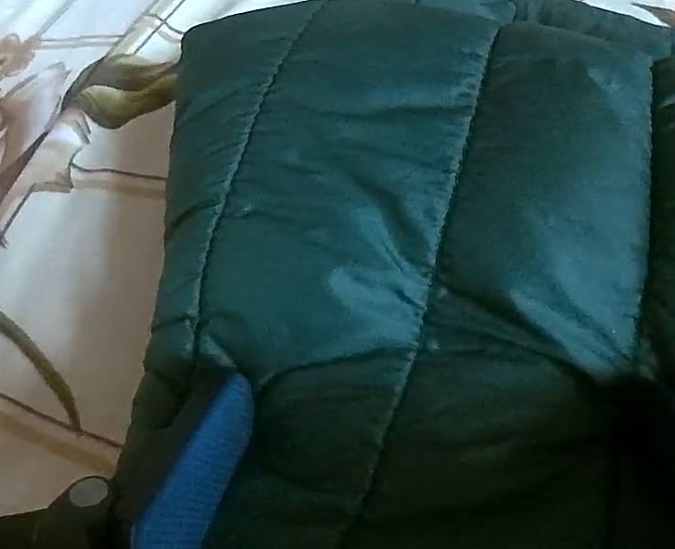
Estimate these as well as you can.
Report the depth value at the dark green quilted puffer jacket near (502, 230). ~4.2 in
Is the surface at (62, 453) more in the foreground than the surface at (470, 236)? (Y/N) N
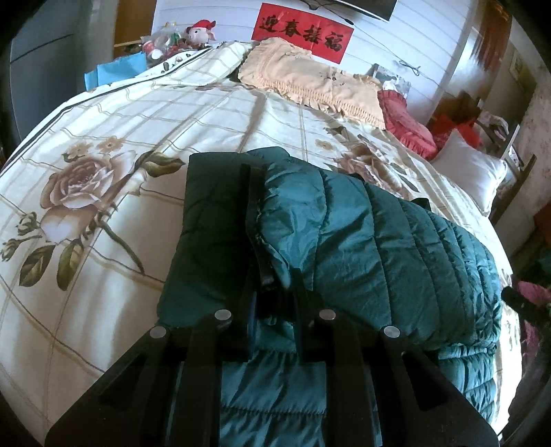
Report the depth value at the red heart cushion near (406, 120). ~29.3 in
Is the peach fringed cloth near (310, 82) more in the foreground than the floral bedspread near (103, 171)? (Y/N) N
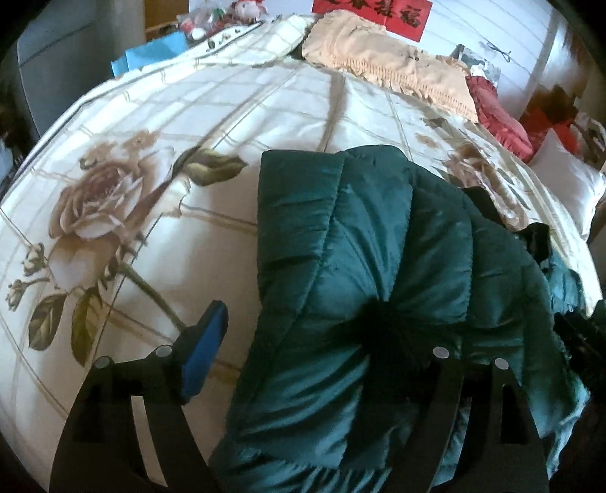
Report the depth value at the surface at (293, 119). ~10.1 in
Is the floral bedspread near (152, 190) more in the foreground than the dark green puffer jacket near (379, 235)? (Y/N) N
